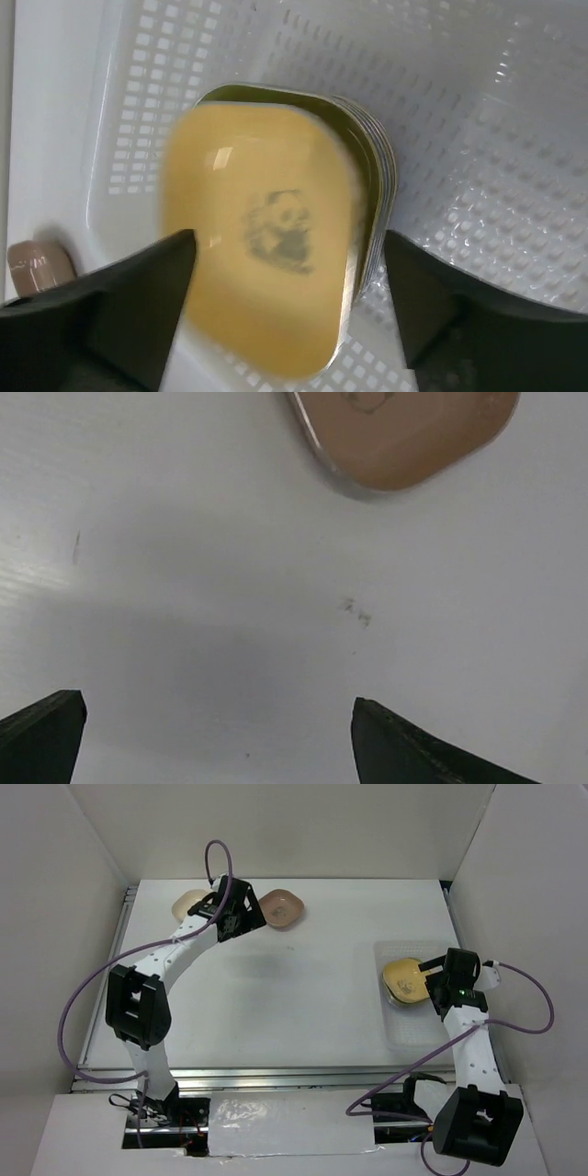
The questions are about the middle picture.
how far is the brown plate at (400, 405) away from the gripper tips -> Approximately 256 mm.
